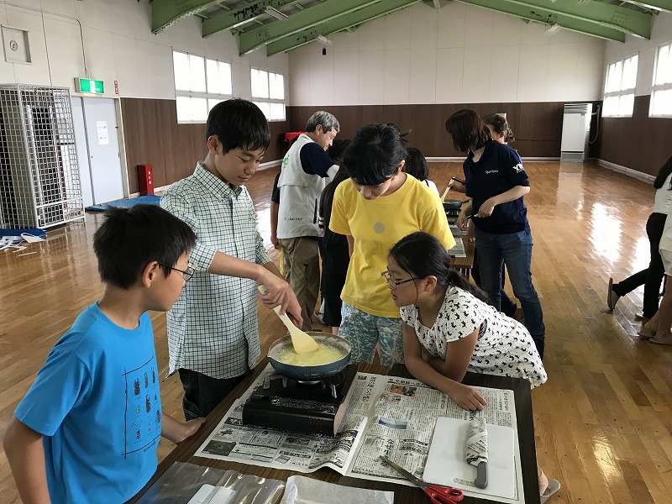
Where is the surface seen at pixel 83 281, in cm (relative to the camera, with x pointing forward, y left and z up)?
(484, 234, -28)

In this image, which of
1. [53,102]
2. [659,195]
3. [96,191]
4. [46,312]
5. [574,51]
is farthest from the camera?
[574,51]

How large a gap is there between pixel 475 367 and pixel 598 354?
2028mm

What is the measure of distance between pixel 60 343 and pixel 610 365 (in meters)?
3.07

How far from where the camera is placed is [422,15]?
15.9 meters

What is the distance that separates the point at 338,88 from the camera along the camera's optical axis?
674 inches

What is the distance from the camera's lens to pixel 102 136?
8.92m

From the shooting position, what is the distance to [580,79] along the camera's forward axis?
15477mm

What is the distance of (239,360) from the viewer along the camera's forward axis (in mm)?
1709

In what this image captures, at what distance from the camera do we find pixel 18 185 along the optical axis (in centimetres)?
686

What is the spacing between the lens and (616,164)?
45.0 feet

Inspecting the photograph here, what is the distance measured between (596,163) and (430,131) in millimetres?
5010

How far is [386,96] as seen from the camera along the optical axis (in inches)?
661

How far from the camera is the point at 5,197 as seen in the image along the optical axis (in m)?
6.95

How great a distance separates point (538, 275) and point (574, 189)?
6243 mm

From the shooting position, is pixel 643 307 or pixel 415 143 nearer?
pixel 643 307

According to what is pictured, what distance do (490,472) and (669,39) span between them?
40.2 feet

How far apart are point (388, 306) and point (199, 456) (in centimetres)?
96

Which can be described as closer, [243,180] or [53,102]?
[243,180]

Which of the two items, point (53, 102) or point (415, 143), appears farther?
point (415, 143)

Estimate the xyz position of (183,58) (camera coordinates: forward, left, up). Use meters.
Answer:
(11.17, 3.27, 4.15)

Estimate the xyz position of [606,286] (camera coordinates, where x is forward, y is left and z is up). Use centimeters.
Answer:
(452, -235, -30)

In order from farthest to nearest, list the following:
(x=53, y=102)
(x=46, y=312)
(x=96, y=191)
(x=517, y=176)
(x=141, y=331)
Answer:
1. (x=96, y=191)
2. (x=53, y=102)
3. (x=46, y=312)
4. (x=517, y=176)
5. (x=141, y=331)
